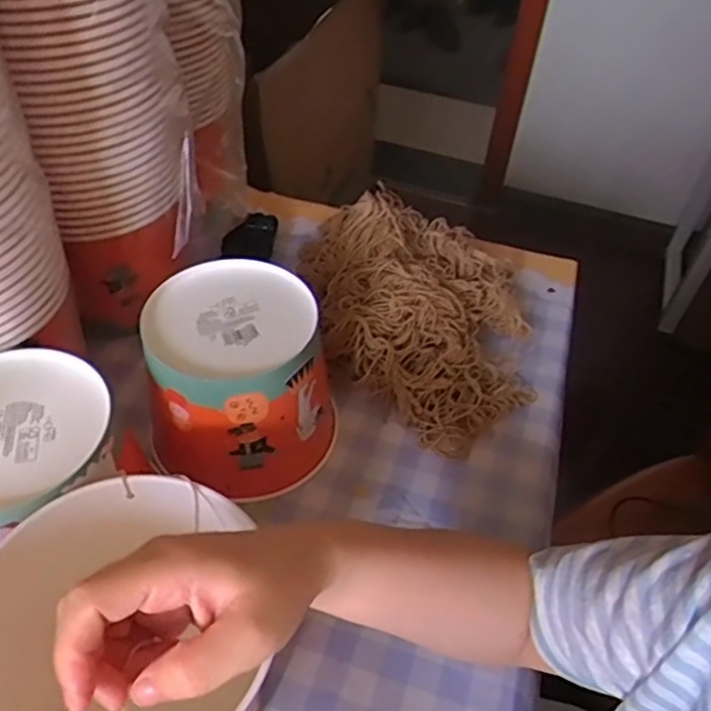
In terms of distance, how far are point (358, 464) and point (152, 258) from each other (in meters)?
0.27

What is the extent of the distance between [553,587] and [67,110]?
0.46 m

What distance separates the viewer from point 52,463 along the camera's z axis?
16.07 inches

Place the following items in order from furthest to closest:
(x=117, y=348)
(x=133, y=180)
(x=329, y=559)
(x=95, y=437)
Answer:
1. (x=117, y=348)
2. (x=133, y=180)
3. (x=95, y=437)
4. (x=329, y=559)

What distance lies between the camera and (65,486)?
39.2 centimetres

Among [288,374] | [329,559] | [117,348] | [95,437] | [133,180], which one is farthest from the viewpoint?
[117,348]

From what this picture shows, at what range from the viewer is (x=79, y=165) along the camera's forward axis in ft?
1.65

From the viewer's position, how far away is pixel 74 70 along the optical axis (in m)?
0.46

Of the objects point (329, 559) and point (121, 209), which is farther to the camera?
point (121, 209)

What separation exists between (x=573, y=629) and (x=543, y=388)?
31.3cm

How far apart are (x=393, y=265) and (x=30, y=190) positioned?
33.5 cm

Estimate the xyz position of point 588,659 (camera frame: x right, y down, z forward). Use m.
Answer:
(0.132, 0.172, 0.369)

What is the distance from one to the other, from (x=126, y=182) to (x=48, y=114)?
8.0 cm

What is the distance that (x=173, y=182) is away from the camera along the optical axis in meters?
0.58

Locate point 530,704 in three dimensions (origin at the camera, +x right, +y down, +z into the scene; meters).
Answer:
(0.123, 0.245, 0.457)

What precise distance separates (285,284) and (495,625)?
11.47 inches

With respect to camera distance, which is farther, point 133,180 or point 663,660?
point 133,180

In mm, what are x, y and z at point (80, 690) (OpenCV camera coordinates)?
(-96, 117, 228)

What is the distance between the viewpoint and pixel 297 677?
17.58 inches

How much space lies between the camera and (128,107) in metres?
0.50

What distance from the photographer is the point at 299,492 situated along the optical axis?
555 millimetres

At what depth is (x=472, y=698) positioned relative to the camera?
0.44m

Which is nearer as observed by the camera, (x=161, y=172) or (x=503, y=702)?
(x=503, y=702)
